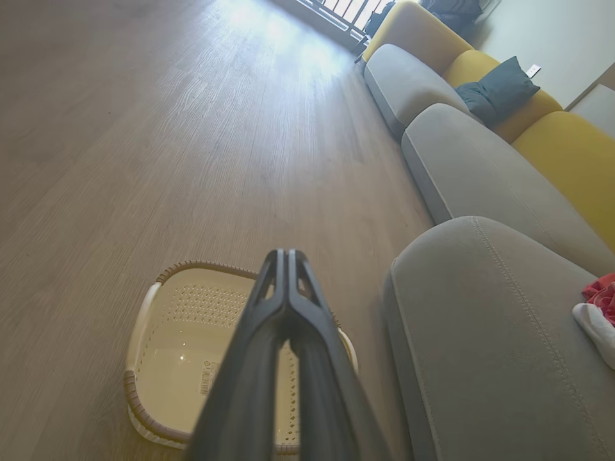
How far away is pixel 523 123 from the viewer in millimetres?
1714

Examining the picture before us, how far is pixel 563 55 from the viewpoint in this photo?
2.00 meters

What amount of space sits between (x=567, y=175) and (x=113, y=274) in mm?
1784

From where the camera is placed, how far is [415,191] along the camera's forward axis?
1522 millimetres

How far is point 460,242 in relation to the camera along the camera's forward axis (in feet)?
2.10

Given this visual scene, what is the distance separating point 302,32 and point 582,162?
2.27 m

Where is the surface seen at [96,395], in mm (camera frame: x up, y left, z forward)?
(-226, 288, 414)

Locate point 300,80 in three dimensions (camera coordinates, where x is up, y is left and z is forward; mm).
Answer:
(854, 40, 1752)

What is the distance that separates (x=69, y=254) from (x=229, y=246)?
11.84 inches

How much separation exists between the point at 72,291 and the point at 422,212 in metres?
1.29

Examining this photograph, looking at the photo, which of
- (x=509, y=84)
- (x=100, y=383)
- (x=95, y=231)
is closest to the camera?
(x=100, y=383)

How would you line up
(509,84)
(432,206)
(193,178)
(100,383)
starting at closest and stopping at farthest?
(100,383) < (193,178) < (432,206) < (509,84)

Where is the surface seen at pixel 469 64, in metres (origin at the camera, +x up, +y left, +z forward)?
(1.211, -1.184, 2.265)

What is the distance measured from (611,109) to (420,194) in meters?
1.20

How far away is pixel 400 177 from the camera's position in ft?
5.07

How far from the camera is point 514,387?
0.45 metres

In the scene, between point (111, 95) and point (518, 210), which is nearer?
point (111, 95)

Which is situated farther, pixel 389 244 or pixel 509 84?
pixel 509 84

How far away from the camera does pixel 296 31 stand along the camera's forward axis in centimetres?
253.3

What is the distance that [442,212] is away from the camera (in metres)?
1.27

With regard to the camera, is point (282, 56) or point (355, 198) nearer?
point (355, 198)

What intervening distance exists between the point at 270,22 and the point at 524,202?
217.9 cm

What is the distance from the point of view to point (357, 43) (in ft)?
10.18
